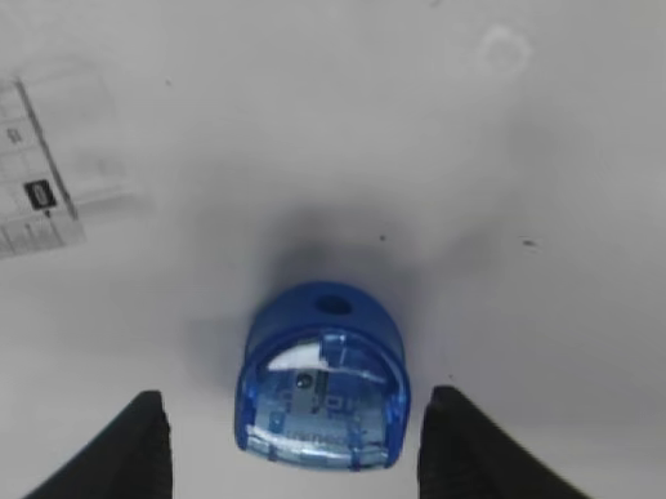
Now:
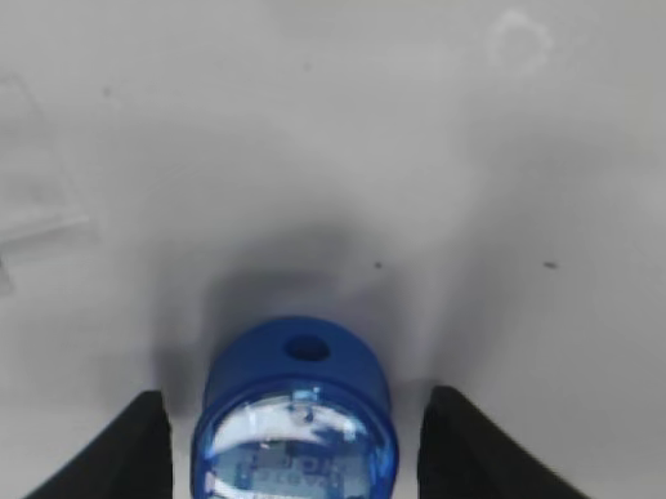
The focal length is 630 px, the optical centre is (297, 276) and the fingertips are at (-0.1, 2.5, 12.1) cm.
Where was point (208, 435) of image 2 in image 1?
[251, 376]
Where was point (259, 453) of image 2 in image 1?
[293, 393]
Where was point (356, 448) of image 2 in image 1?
[375, 390]
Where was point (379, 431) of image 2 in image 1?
[394, 376]
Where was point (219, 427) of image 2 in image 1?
[261, 369]
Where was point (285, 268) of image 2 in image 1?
[316, 239]
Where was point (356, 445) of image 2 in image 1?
[375, 388]
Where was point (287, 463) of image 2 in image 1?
[317, 402]
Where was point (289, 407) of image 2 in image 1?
[320, 351]
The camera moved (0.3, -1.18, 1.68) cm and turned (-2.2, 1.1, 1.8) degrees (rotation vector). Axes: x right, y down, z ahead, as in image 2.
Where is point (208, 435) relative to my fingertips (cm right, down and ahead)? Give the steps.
In image 1: (251, 376)
Lens distortion: small
Without the rotation = (251, 376) rotated by (2.2, -1.1, -1.8) degrees = (242, 353)
Disparity in y = 353 - 435 = -82 px
Pixels from centre = 353 - 276 = 77 px
Depth = (focal length * move down - pixels from centre * move ahead) / disparity = (630 * (-1.18) - 77 * 1.68) / (-82) = (-743.4 - 129.36) / (-82) = -872.76 / (-82) = 10.6 cm
Right of the camera = (x - centre x) * depth / focal length = (208 - 297) * 10.6 / 630 = -1.5 cm
Down from the camera = (y - centre y) * depth / focal length = (435 - 276) * 10.6 / 630 = 2.7 cm
Offset = (right, down, depth) - fingertips = (-1.5, 2.7, 10.6) - (-0.1, 2.5, 12.1) = (-1.4, 0.2, -1.5) cm
Between the fingers? yes
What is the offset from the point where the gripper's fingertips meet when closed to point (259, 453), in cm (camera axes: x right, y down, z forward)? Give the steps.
In image 1: (293, 393)
Lens distortion: small
Without the rotation = (293, 393) rotated by (2.2, -1.1, -1.8) degrees = (284, 368)
Disparity in y = 368 - 453 = -85 px
Pixels from centre = 368 - 276 = 92 px
Depth = (focal length * move down - pixels from centre * move ahead) / disparity = (630 * (-1.18) - 92 * 1.68) / (-85) = (-743.4 - 154.56) / (-85) = -897.96 / (-85) = 10.6 cm
Right of the camera = (x - centre x) * depth / focal length = (259 - 297) * 10.6 / 630 = -0.6 cm
Down from the camera = (y - centre y) * depth / focal length = (453 - 276) * 10.6 / 630 = 3.0 cm
Offset = (right, down, depth) - fingertips = (-0.6, 3.0, 10.6) - (-0.1, 2.5, 12.1) = (-0.5, 0.5, -1.5) cm
Between the fingers? yes
